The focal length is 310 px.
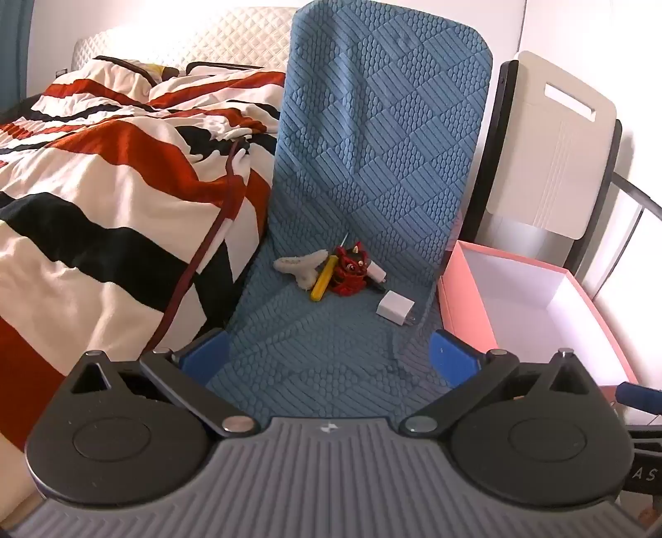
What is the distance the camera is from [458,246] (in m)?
0.542

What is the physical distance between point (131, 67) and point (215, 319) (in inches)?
42.81

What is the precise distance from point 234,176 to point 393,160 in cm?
27.3

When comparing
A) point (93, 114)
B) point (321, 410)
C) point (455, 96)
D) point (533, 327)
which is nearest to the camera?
point (321, 410)

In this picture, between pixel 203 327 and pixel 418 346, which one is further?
pixel 418 346

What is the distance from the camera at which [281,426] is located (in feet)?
0.198

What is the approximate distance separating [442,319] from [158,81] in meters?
1.253

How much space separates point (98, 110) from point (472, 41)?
1134mm

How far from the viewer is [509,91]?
419 mm

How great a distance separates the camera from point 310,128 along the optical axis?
1.677 feet

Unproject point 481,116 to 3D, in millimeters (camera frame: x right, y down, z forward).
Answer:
(262, -250, 455)

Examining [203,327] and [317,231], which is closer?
[203,327]

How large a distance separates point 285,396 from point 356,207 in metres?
0.354

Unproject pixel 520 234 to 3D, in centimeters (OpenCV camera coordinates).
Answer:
(61.8, -8.5, 87.9)

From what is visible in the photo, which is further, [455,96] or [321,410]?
[455,96]

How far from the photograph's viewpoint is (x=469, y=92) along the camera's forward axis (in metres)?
0.438

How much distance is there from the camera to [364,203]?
568 millimetres

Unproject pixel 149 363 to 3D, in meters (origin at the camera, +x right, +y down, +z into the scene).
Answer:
(-0.055, 0.031, 0.080)

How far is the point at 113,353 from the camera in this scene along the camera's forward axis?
0.216 meters

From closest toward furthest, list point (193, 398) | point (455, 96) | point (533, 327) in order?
1. point (193, 398)
2. point (455, 96)
3. point (533, 327)

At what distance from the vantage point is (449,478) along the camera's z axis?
43 millimetres

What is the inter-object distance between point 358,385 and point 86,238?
1.307ft

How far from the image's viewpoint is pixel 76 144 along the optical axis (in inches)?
14.27
